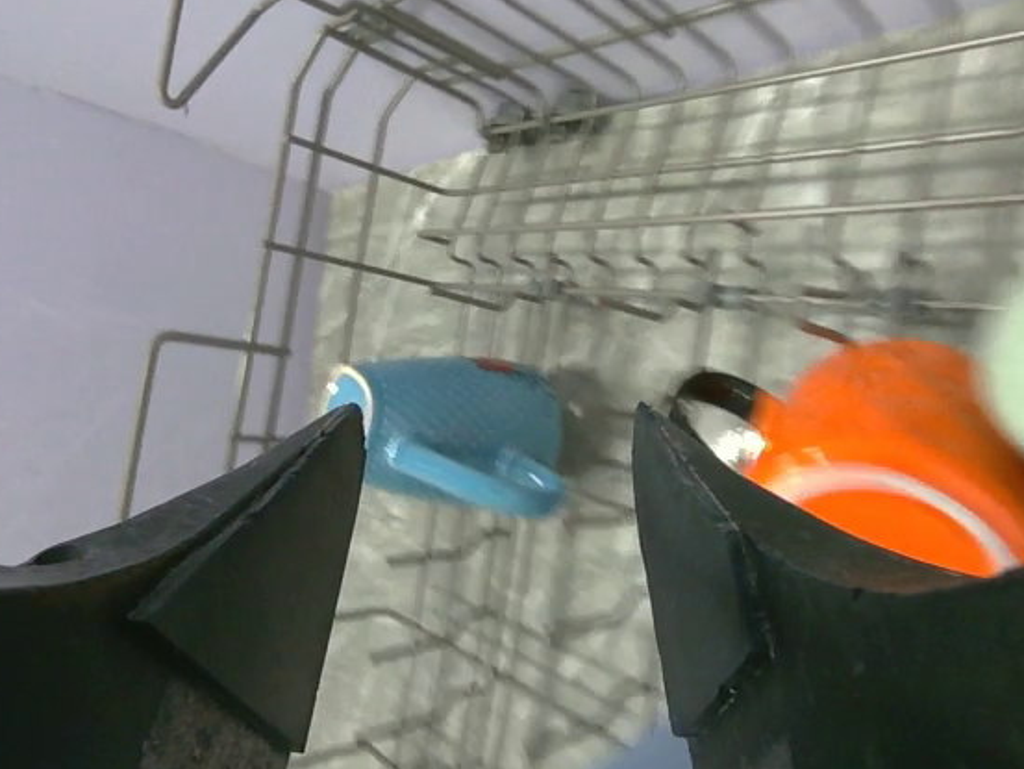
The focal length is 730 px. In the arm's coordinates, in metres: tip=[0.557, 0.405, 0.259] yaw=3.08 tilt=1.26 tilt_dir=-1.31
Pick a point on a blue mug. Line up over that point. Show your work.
Blue mug: at (465, 432)
Going straight down, the gripper lands at: (887, 478)
Error right in the picture ~ -0.152 m
Error up in the picture ~ 0.023 m
Picture right, in the arm's axes = (cos(yaw), sin(yaw)) = (cos(3.08), sin(3.08)) = (-0.998, 0.062)
Picture up, in the arm's axes = (-sin(yaw), cos(yaw)) = (-0.062, -0.998)
Move = error right * picture right + error up * picture up = -0.152 * (-0.998, 0.062) + 0.023 * (-0.062, -0.998) = (0.150, -0.032) m
New position = tip + move = (0.557, 0.405) + (0.150, -0.032) = (0.707, 0.373) m
Distance to move = sqrt(0.150**2 + (-0.032)**2) = 0.153 m
Lined up before moving (within 0.02 m)? 0.153 >= 0.02, so no
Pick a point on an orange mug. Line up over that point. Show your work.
Orange mug: at (882, 441)
Going straight down, the gripper lands at: (887, 478)
Error right in the picture ~ 0.046 m
Error up in the picture ~ 0.001 m
Picture right, in the arm's axes = (cos(yaw), sin(yaw)) = (cos(3.08), sin(3.08)) = (-0.998, 0.062)
Picture up, in the arm's axes = (-sin(yaw), cos(yaw)) = (-0.062, -0.998)
Move = error right * picture right + error up * picture up = 0.046 * (-0.998, 0.062) + 0.001 * (-0.062, -0.998) = (-0.046, 0.002) m
New position = tip + move = (0.557, 0.405) + (-0.046, 0.002) = (0.511, 0.407) m
Distance to move = sqrt((-0.046)**2 + 0.002**2) = 0.046 m
Lined up before moving (within 0.02 m)? 0.046 >= 0.02, so no
